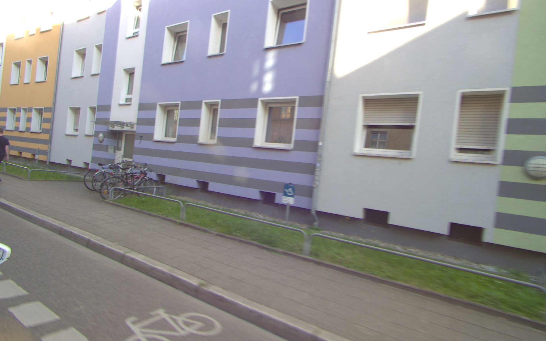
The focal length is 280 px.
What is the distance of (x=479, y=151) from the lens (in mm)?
5647

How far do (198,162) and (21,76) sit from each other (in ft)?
51.8

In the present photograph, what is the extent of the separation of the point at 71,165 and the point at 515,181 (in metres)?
16.6

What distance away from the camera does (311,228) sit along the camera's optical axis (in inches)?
273

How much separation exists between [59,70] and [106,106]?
5385 mm

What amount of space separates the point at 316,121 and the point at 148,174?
6.81 meters

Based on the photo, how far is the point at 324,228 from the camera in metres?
7.05

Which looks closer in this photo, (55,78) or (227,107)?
(227,107)

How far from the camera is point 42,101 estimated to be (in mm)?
15540

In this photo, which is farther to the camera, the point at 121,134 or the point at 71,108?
the point at 71,108

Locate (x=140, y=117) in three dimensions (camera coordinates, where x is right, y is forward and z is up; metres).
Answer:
(-5.18, 10.90, 2.27)

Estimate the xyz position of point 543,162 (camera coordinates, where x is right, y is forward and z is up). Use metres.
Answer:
(4.62, 4.83, 0.26)

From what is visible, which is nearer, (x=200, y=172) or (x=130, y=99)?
(x=200, y=172)

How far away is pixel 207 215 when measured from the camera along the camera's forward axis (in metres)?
6.84

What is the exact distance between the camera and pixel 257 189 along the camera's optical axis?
7.93m

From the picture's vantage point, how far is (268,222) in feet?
22.2

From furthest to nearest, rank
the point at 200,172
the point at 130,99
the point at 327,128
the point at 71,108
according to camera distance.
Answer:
the point at 71,108 > the point at 130,99 > the point at 200,172 > the point at 327,128

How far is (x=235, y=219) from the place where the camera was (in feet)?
22.0

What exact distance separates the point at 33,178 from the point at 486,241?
47.4 ft

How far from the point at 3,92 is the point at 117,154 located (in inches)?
493

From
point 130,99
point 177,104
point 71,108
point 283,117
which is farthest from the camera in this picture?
point 71,108

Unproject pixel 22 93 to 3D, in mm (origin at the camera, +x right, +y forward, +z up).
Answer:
(-15043, 16737, 4855)

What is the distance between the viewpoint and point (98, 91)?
12.7 meters
